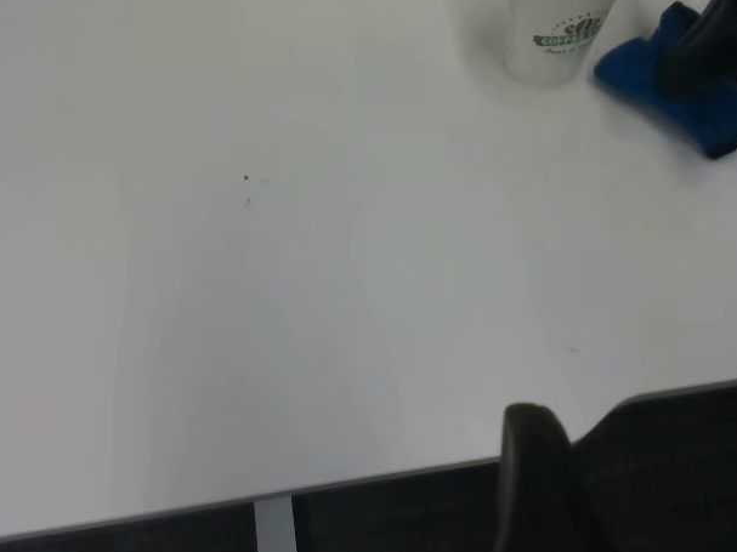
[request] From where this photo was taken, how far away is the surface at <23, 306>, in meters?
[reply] Approx. 0.524 m.
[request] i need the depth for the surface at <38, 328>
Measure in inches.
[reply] Approx. 20.4 in.
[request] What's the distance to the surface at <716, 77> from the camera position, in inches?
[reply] Approx. 20.0 in.
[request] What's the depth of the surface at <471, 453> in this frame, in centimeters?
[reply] Approx. 46.9 cm.
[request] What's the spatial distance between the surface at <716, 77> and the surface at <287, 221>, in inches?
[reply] Approx. 12.3 in.
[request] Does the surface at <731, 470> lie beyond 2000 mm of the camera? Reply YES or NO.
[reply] NO.
